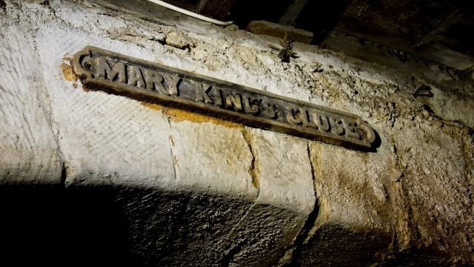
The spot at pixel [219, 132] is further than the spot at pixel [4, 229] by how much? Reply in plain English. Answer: With the spot at pixel [4, 229] set to zero depth, the spot at pixel [219, 132] sits at 0.168 m.
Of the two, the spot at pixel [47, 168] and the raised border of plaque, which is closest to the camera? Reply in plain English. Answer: Between the spot at pixel [47, 168] and the raised border of plaque, the one closer to the camera is the spot at pixel [47, 168].
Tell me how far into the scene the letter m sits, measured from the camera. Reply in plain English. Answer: The letter m lies at roughly 0.767 m from the camera.
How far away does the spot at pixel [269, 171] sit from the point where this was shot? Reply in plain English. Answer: The spot at pixel [269, 171] appears at a camera distance of 0.786 m.
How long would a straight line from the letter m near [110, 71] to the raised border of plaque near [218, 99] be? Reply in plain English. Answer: A straight line from the letter m near [110, 71] to the raised border of plaque near [218, 99] would be 0.247 m long.
